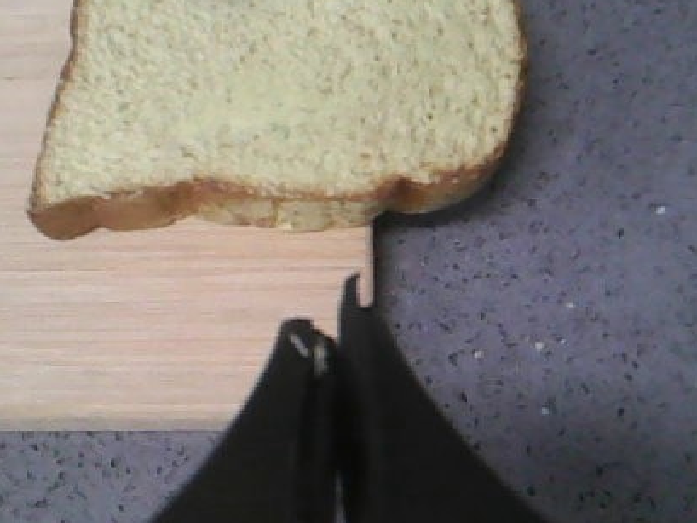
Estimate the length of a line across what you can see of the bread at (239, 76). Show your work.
True size ≈ 13.9 cm
Opposite edges: (62, 76), (522, 76)
Size in pixels = 522 − 62 = 460 px
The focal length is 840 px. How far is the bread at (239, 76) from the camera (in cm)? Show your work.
Depth = focal length × true size / size in pixels = 840 × 13.9 / 460 = 25.4 cm
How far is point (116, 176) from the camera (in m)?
0.24
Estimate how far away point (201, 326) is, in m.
0.23
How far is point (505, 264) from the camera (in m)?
0.25
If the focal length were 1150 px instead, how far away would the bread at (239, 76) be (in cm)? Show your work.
Depth = focal length × true size / size in pixels = 1150 × 13.9 / 460 = 34.8 cm
